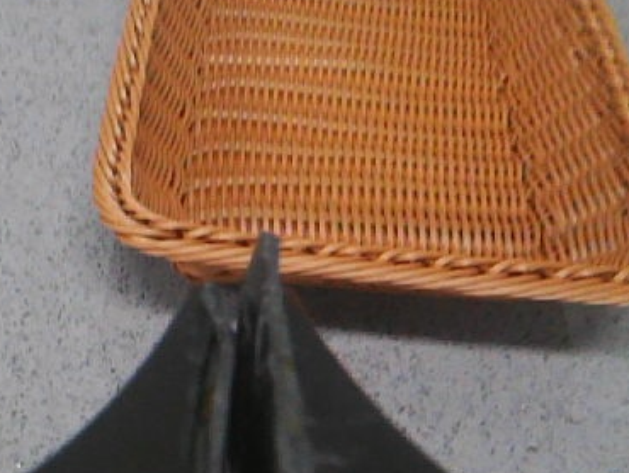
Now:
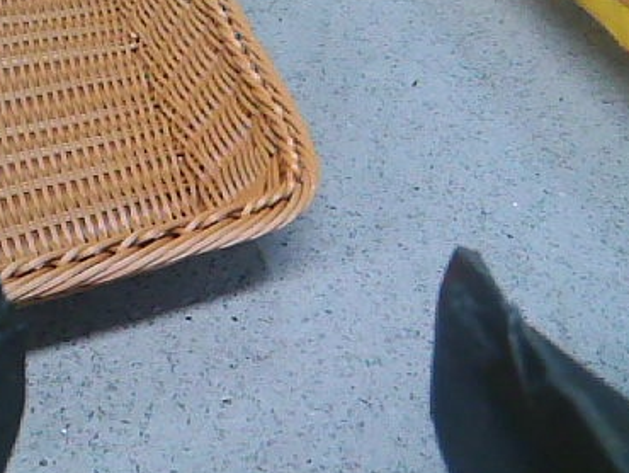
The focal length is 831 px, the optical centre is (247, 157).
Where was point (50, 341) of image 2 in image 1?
[375, 328]
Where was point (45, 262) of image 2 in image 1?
[417, 258]
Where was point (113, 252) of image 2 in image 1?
[482, 271]
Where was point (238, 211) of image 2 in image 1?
[611, 275]
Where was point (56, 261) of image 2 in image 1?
[429, 261]
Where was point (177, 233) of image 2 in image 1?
[546, 275]
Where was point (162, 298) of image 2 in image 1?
[484, 328]
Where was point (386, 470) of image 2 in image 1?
out of view
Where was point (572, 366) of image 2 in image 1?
on the gripper
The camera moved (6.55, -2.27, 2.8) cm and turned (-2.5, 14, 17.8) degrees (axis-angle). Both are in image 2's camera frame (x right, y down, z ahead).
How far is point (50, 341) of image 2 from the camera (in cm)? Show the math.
In image 1: (375, 328)
Lens distortion: small
Without the rotation = (375, 328) rotated by (2.5, -14, -17.8) degrees = (213, 274)
Parallax in x = 213 - 50 = 163 px
Pixels from centre = 213 - 247 = -34 px
Depth = (focal length · move right - pixels from centre · move ahead) / parallax = (831 · 6.55 - (-34) · 2.8) / 163 = (5443.05 - (-95.2)) / 163 = 5538.25 / 163 = 34.0 cm
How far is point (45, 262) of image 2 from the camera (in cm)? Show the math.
In image 1: (417, 258)
Lens distortion: small
Without the rotation = (417, 258) rotated by (2.5, -14, -17.8) degrees = (231, 196)
Parallax in x = 231 - 45 = 186 px
Pixels from centre = 231 - 247 = -16 px
Depth = (focal length · move right - pixels from centre · move ahead) / parallax = (831 · 6.55 - (-16) · 2.8) / 186 = (5443.05 - (-44.8)) / 186 = 5487.85 / 186 = 29.5 cm
